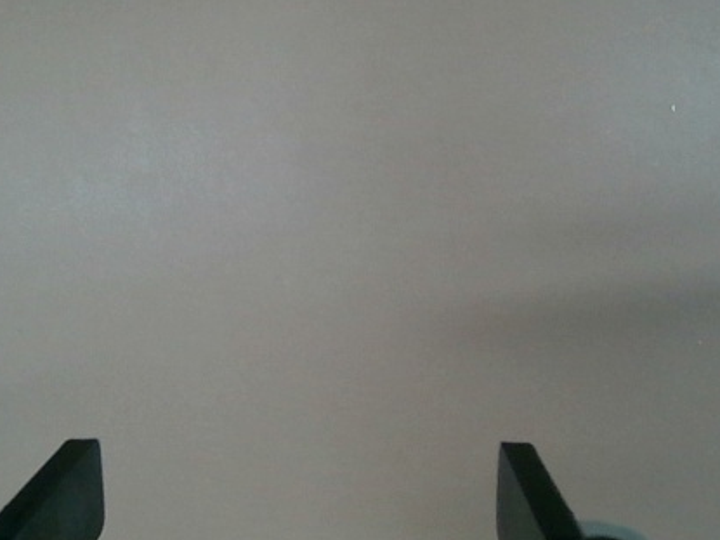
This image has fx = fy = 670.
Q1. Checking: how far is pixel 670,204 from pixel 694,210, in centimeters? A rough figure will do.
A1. 2 centimeters

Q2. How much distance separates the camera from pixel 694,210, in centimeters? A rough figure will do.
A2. 59 centimeters

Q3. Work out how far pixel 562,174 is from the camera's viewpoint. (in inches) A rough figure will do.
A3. 23 inches

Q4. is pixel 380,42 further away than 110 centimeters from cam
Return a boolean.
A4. False

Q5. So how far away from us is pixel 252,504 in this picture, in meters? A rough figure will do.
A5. 0.64 meters

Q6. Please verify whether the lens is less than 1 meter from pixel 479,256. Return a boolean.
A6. True

